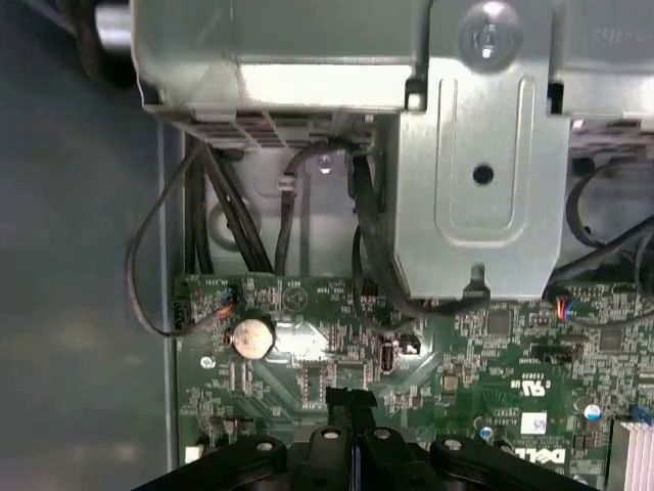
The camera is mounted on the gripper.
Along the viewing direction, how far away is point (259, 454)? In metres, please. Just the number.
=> 0.103
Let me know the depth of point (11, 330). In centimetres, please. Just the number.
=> 10.1
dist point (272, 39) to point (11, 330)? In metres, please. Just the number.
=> 0.103
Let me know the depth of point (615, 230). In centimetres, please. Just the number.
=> 21.4
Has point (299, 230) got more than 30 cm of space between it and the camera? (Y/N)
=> N.
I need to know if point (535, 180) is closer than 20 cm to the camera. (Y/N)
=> Y.
